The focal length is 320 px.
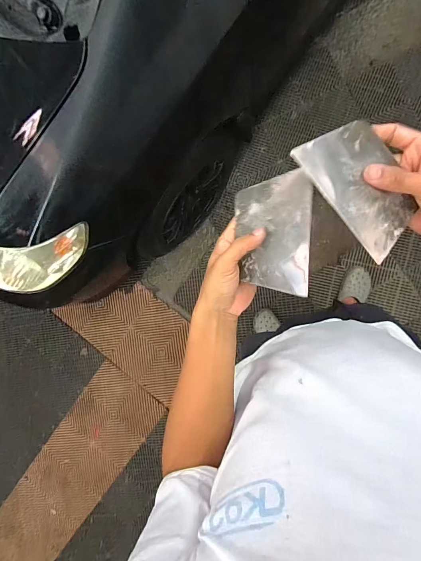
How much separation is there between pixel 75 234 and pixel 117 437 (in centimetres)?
115.9

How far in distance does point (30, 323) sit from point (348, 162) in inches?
67.83

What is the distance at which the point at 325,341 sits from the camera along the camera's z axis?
0.436 metres

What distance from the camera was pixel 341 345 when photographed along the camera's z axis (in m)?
0.413

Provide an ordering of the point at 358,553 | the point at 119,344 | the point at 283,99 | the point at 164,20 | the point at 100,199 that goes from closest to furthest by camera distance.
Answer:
1. the point at 358,553
2. the point at 164,20
3. the point at 100,199
4. the point at 283,99
5. the point at 119,344

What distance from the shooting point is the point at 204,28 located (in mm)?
697

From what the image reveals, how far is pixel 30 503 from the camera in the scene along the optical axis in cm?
164.2

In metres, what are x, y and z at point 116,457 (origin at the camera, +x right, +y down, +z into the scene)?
(-0.467, 0.879, 1.578)

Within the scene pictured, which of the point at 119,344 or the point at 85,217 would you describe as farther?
the point at 119,344

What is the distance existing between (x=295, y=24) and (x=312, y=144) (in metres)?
1.282

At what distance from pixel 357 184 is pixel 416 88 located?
4.719 feet

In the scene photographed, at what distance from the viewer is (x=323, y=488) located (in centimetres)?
23.4

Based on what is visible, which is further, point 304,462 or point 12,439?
point 12,439

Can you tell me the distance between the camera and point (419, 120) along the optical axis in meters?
1.359

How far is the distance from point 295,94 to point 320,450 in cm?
152.5

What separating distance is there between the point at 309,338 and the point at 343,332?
47 mm

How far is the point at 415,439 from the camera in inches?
9.71

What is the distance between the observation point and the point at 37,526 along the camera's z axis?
1633 mm

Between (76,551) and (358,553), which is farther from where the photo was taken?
(76,551)

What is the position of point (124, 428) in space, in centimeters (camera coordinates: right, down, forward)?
(-42.3, 73.1, 157.1)

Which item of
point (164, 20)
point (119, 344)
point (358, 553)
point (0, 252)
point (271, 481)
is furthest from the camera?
point (119, 344)

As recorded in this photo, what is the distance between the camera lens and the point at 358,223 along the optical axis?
0.327m

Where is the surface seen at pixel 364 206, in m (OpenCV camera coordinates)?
(0.161, -0.077, 0.332)
